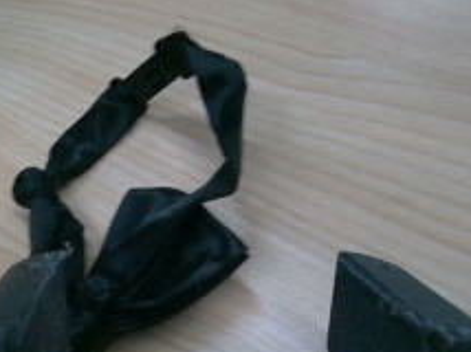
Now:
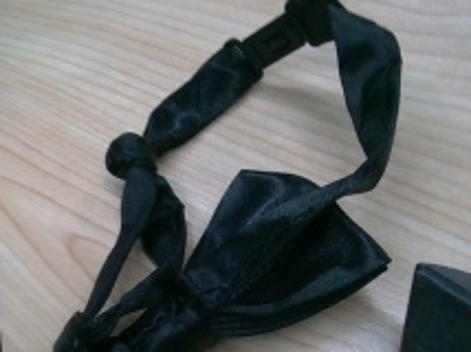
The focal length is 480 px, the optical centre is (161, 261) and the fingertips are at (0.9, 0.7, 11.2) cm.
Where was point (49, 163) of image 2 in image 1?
out of view
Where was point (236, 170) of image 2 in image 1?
[126, 190]
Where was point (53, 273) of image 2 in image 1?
out of view
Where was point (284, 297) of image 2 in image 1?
[166, 291]
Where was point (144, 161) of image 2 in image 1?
[46, 191]
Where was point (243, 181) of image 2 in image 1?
[131, 198]
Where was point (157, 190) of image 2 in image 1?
[58, 215]
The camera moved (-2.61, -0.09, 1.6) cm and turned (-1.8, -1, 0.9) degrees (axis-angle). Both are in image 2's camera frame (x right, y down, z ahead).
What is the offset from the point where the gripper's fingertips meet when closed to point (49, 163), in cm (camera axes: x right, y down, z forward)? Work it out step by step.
In image 1: out of view, so can't triangulate
Depth by eye: about 16.0 cm
Right of the camera = (x - centre x) * depth / focal length = (49 - 161) * 16.0 / 480 = -3.7 cm
Down from the camera = (y - centre y) * depth / focal length = (163 - 261) * 16.0 / 480 = -3.3 cm
From the fingertips = (right, down, depth) - fingertips = (-3.7, -3.3, 16.0) - (0.9, 0.7, 11.2) = (-4.6, -4.0, 4.8) cm
Between the fingers? no
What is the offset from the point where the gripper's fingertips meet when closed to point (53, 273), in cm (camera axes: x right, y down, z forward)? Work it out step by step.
In image 1: out of view, so can't triangulate
Depth by eye: about 13.6 cm
Right of the camera = (x - centre x) * depth / focal length = (53 - 161) * 13.6 / 480 = -3.1 cm
Down from the camera = (y - centre y) * depth / focal length = (273 - 261) * 13.6 / 480 = 0.3 cm
From the fingertips = (right, down, depth) - fingertips = (-3.1, 0.3, 13.6) - (0.9, 0.7, 11.2) = (-4.0, -0.4, 2.4) cm
Between the fingers? no
